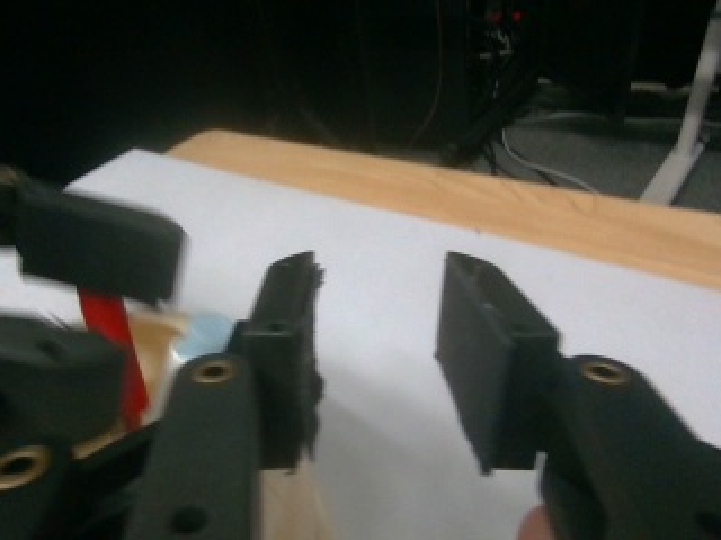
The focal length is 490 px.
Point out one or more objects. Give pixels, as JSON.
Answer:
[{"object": "red pen", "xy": [107, 327]}]

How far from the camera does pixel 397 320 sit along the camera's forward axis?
10.21 inches

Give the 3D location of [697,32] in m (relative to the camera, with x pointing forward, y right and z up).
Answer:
(1.389, 0.916, 0.649)

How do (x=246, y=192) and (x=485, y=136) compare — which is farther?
(x=485, y=136)

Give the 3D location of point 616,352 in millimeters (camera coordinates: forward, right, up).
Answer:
(224, 113, -37)

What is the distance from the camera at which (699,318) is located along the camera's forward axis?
0.761 ft

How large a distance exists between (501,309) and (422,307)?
0.609 feet

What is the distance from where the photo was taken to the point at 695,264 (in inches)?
11.32

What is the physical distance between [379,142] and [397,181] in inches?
48.30

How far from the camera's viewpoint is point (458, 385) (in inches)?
3.70

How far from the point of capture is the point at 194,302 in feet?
0.972

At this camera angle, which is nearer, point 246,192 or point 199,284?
point 199,284

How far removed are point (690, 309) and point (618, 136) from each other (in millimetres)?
1610

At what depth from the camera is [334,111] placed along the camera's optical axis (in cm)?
156.9

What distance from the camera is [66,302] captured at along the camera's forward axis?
0.318 m

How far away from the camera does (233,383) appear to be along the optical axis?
6.8 centimetres

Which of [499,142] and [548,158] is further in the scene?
[499,142]

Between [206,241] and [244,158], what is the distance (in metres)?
0.175
